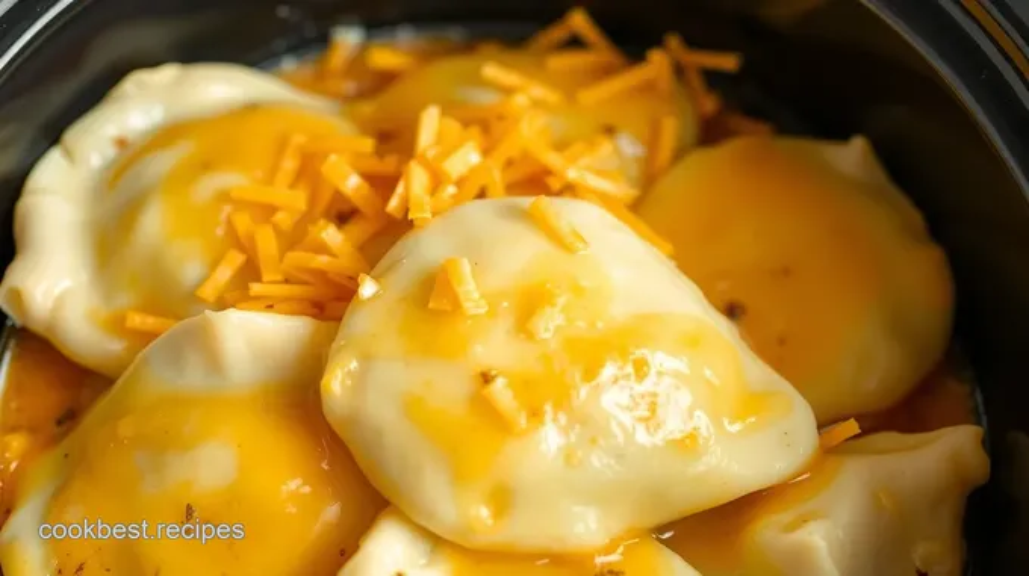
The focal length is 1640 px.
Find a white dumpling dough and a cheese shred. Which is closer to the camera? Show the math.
White dumpling dough: pixel (563, 384), depth ≈ 24.0 cm
Cheese shred: pixel (628, 219), depth ≈ 27.6 cm
Comparison: 24.0 < 27.6
Closer to the camera: white dumpling dough
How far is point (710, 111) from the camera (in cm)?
31.6
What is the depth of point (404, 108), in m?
0.31
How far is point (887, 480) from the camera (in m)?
0.26
